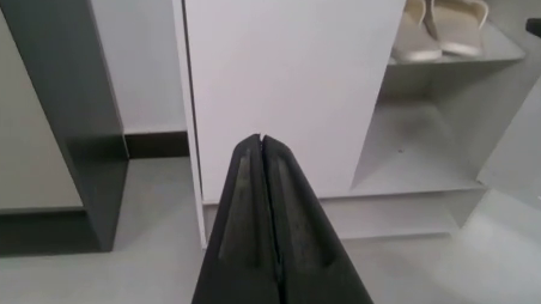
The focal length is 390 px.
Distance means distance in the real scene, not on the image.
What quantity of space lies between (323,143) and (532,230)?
0.578 m

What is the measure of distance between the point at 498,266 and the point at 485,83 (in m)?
0.378

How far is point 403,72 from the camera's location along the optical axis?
2.877 ft

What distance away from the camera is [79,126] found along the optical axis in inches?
24.63

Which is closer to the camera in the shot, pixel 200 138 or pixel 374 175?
pixel 200 138

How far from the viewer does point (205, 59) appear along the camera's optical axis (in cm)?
50.5

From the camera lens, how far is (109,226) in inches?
30.05

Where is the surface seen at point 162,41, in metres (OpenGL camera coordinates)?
(-0.224, 0.228, -0.787)

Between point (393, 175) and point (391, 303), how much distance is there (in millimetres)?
243

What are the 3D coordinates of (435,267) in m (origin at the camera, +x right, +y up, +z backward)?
(0.331, -0.235, -0.816)

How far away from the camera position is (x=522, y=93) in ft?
2.107

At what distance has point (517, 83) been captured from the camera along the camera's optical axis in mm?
653

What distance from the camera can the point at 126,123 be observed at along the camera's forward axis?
0.910 m

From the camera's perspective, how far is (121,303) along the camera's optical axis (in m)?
0.699

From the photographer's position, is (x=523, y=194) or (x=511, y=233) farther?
(x=511, y=233)

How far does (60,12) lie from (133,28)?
0.202 m

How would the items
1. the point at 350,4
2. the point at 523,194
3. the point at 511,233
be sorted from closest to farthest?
the point at 350,4, the point at 523,194, the point at 511,233

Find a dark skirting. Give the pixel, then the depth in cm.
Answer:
(153, 143), 95.4 cm
